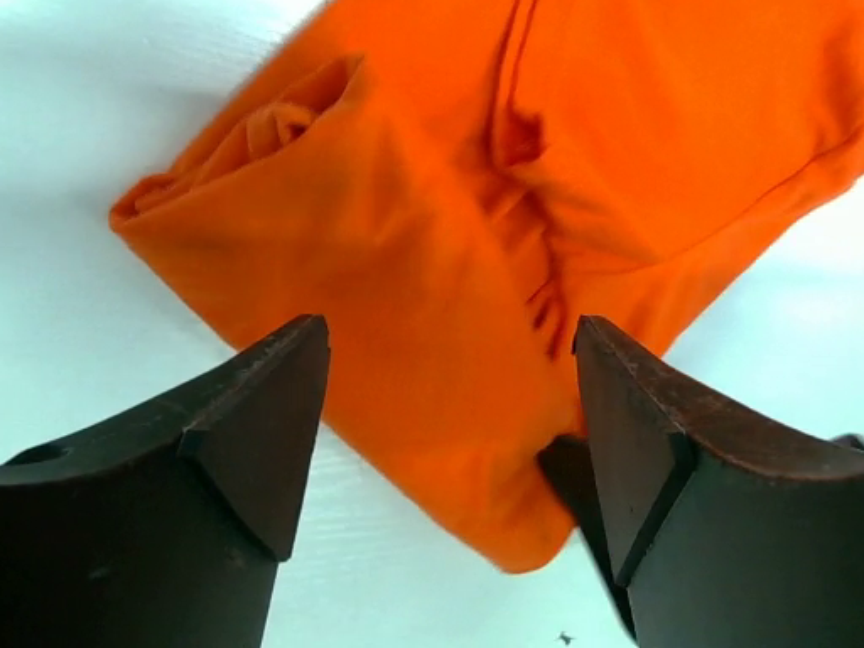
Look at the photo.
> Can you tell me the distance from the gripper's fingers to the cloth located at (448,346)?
Roughly 6.4cm.
